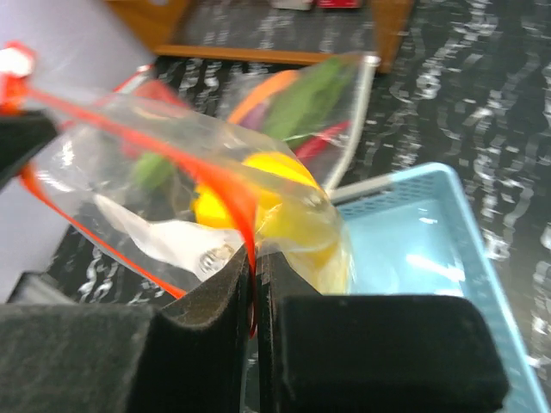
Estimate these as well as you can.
Prompt: Compute the depth of pixel (341, 137) in camera coordinates.
Response: around 46.4 centimeters

Prompt: Pixel (289, 86) is how far from the camera?
Response: around 52.9 centimeters

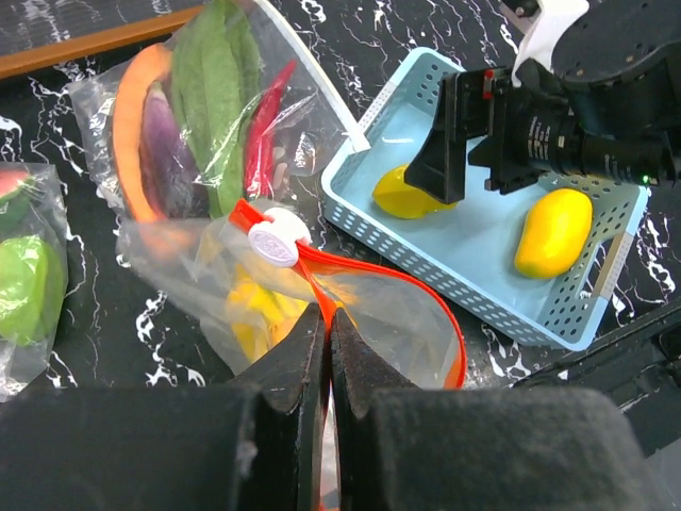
Prompt: Compute the depth of pixel (176, 70) in camera coordinates.
Response: around 43.9 centimeters

Prompt: Pixel (429, 17) is how far from the camera?
Response: around 56.4 centimeters

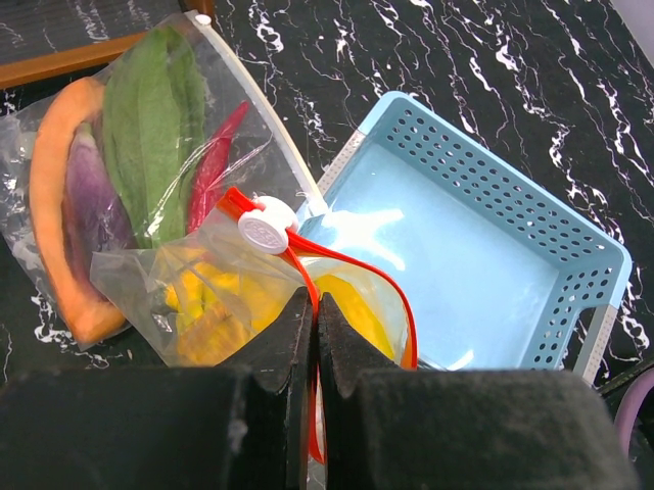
Prompt: Compute the depth of pixel (460, 148) in camera coordinates.
Response: around 39.8 centimeters

Prompt: Pixel (74, 327) is how far from the camera?
Response: around 31.9 centimeters

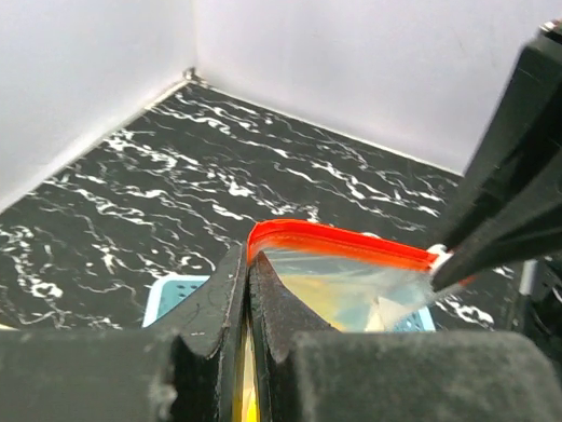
Prompt: Compute the depth of pixel (403, 237) in camera coordinates.
Response: around 64.0 centimeters

Prompt: Pixel (282, 314) is how far from the camera?
Response: around 8.8 centimeters

